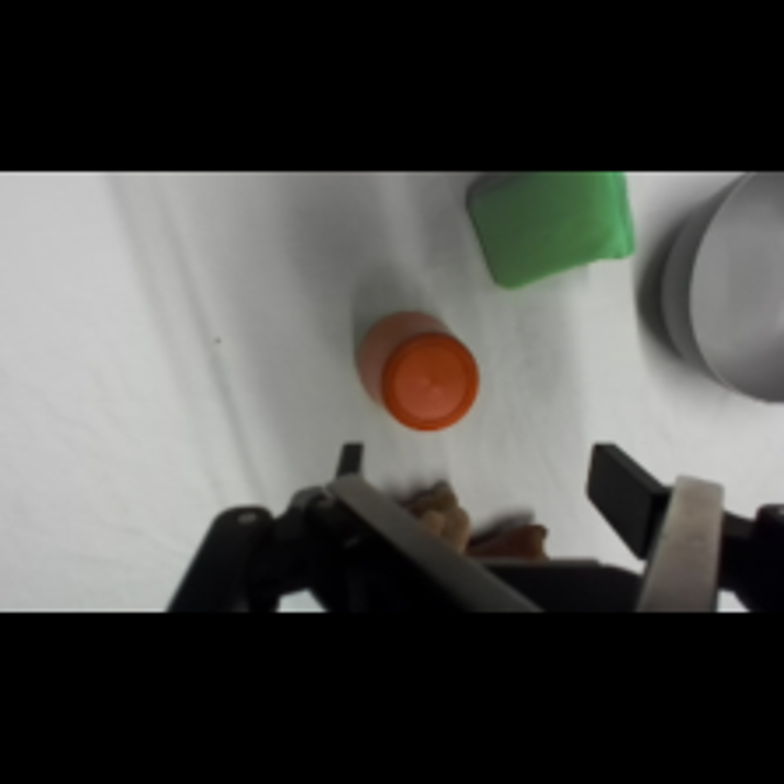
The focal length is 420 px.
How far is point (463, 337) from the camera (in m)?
0.339
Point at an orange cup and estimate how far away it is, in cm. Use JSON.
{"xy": [411, 365], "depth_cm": 24.5}
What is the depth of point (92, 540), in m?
0.345
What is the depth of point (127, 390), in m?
0.324
